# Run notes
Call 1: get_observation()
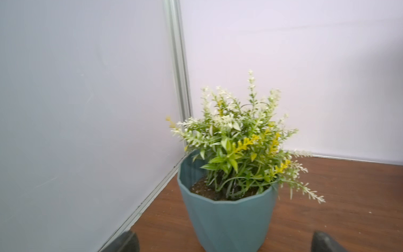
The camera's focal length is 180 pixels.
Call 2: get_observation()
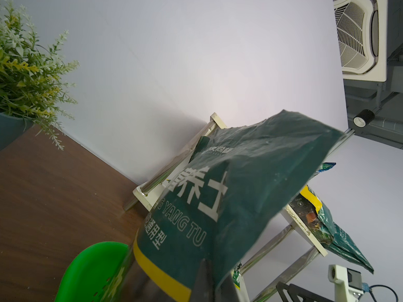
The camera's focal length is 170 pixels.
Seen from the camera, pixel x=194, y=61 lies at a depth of 57.5cm.
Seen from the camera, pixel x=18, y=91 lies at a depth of 23.3cm.
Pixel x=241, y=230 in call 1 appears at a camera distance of 20.0cm.
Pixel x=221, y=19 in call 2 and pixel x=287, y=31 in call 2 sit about 25.8cm from each other.
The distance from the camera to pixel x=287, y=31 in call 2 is 63.2cm.
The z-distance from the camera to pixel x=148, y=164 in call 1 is 43.5cm.
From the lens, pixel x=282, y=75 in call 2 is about 68.9cm away.
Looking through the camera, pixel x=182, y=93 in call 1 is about 54.2cm away.
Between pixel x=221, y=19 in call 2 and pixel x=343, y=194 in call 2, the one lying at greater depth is pixel x=343, y=194 in call 2.
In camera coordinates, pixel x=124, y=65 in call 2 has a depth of 52.4cm.
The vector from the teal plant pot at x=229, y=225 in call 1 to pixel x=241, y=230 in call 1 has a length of 1.9cm.
